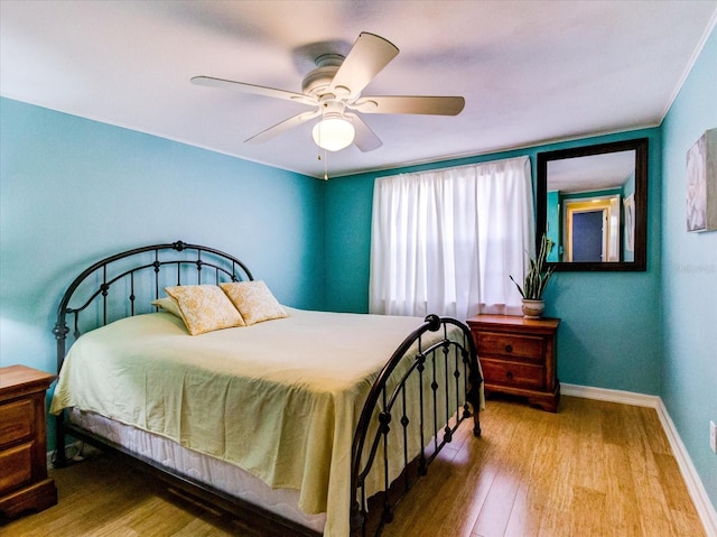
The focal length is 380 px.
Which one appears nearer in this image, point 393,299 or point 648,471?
point 648,471

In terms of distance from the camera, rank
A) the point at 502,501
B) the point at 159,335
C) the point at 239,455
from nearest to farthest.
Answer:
the point at 239,455
the point at 502,501
the point at 159,335

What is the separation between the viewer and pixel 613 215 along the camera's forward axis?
3359 millimetres

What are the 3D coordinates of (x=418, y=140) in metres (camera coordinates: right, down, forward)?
(0.54, -1.16, 3.47)

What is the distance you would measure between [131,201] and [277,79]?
5.25ft

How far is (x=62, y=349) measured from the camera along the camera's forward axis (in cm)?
253

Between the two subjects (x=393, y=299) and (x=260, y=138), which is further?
(x=393, y=299)

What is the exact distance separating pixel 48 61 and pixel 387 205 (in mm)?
3151

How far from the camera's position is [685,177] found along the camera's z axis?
2332 mm

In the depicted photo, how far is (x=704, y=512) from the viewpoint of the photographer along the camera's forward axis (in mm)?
1845

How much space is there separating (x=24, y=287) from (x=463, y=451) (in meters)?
3.04

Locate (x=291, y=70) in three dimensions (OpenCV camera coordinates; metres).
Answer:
(-0.37, -1.09, 2.12)

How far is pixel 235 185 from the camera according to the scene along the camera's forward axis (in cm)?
383

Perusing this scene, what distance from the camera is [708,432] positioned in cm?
183

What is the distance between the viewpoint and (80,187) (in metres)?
2.69

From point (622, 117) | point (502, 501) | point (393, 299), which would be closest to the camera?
point (502, 501)

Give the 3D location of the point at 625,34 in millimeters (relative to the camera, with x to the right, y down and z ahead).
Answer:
(1277, -1119, 1834)

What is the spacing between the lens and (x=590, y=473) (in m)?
2.28

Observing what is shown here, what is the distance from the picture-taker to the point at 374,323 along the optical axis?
2.90 m

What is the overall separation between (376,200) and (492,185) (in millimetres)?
1307

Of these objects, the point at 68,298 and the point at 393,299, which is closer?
the point at 68,298

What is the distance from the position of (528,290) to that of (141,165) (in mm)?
3489

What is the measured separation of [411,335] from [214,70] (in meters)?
1.78
